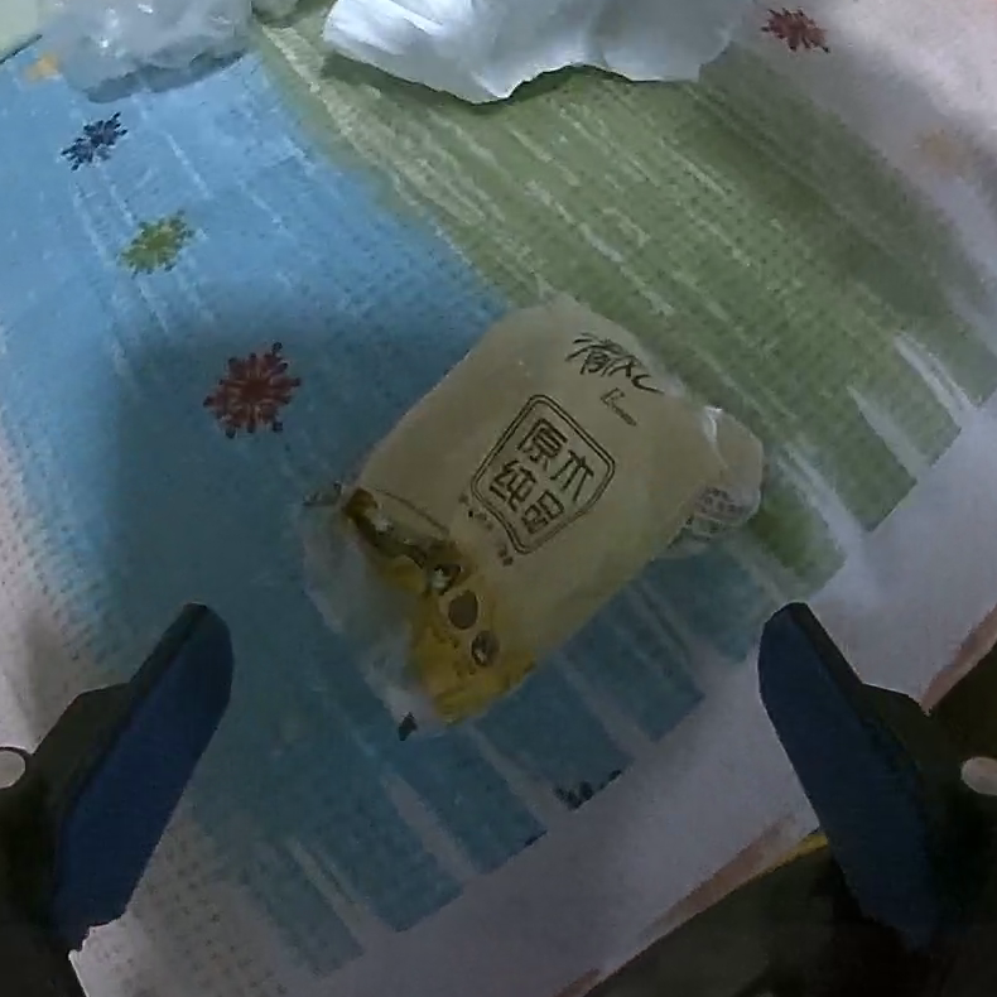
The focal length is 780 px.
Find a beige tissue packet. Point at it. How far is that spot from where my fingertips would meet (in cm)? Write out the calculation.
Where the fingertips would meet: at (495, 619), depth ≈ 13.1 cm
Beige tissue packet: at (558, 462), depth ≈ 12.9 cm
Forward = object depth - fingertip depth = 12.9 - 13.1 = -0.2 cm
Right of the fingertips ≈ 1.1 cm
Down from the fingertips ≈ -2.7 cm
Total distance = √(forward² + right² + down²) = √((-0.2)² + 1.1² + (-2.7)²) = 2.9 cm
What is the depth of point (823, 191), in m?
0.186
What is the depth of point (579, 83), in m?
0.204
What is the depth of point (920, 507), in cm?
15.6
